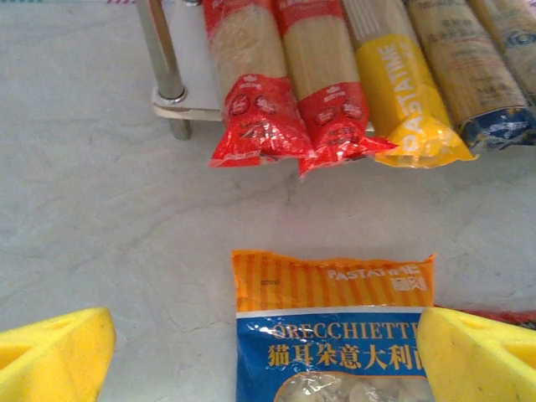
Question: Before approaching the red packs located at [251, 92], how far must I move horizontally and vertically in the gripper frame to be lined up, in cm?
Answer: Left by 1.0 cm; up by 3.5 cm.

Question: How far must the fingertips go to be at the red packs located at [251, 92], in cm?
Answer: Approximately 21.5 cm.

